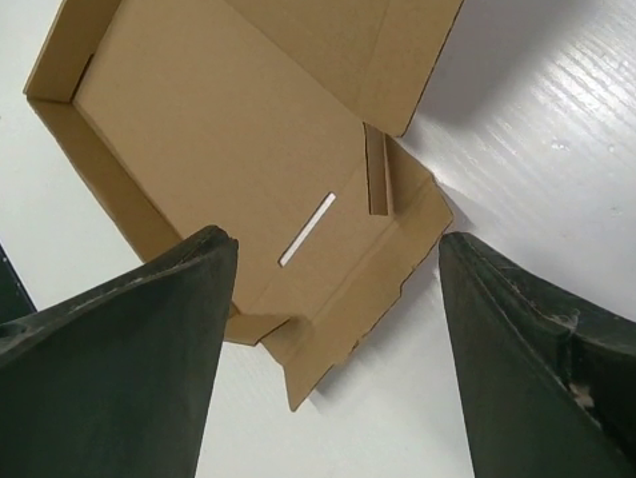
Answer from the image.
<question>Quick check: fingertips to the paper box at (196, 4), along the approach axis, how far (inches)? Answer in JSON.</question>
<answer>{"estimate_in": 7.3}</answer>
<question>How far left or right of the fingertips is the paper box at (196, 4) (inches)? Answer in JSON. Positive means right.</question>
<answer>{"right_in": -3.2}</answer>
